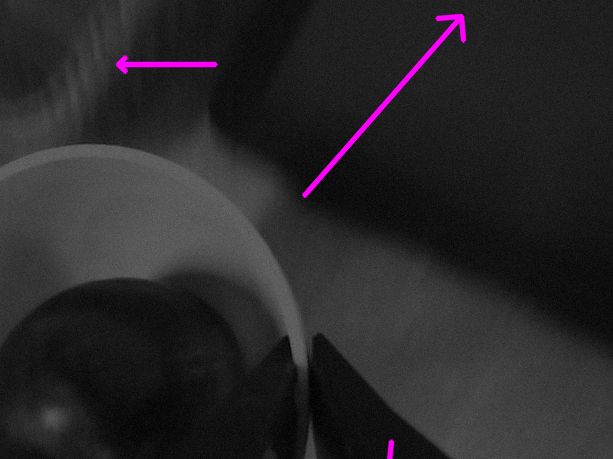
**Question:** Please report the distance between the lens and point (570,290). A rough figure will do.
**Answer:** about 19 centimetres

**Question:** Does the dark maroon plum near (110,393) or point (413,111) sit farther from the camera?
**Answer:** point (413,111)

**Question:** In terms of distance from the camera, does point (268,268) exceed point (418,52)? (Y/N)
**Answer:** N

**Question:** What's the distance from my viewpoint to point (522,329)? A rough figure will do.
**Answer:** about 20 centimetres

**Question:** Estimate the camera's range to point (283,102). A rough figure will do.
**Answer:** about 25 centimetres

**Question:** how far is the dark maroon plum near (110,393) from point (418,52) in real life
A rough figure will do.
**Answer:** about 20 centimetres

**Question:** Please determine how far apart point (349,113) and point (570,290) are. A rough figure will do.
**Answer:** about 12 centimetres

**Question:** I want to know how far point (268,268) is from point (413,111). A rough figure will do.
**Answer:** about 15 centimetres

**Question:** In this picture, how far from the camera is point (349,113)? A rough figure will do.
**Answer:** about 24 centimetres

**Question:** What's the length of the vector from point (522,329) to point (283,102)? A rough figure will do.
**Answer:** about 15 centimetres

